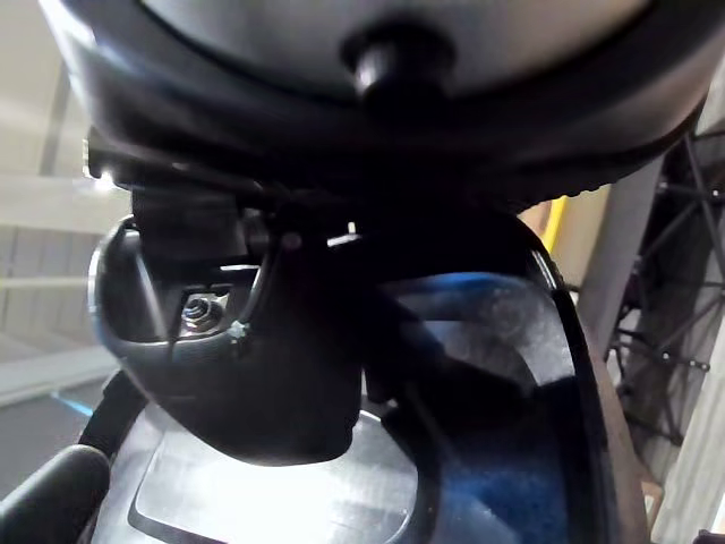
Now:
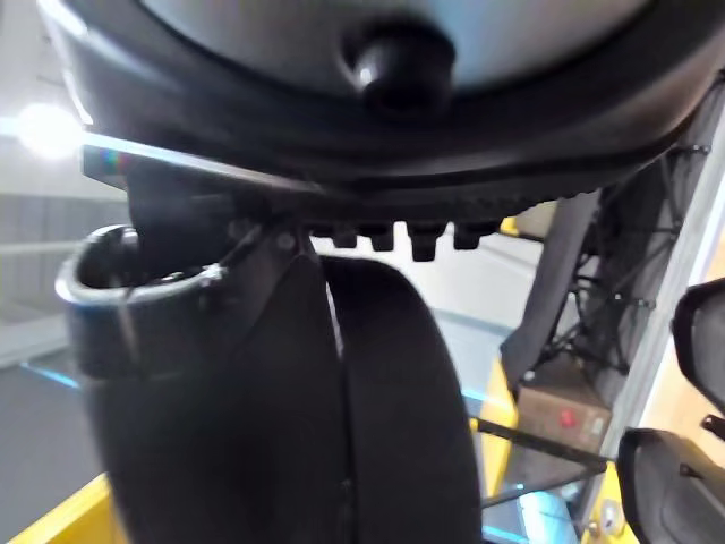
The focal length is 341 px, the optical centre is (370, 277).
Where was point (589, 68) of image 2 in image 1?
on the gripper
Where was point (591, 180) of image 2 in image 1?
on the gripper
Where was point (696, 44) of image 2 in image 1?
on the gripper
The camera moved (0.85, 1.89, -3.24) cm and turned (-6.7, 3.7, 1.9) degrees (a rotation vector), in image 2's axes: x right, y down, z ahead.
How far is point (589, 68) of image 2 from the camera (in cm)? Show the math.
In image 1: it moves with the camera, so can't triangulate
Depth ≈ 5.3 cm
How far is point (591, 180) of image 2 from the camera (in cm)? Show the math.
In image 1: it moves with the camera, so can't triangulate
Depth ≈ 6.6 cm
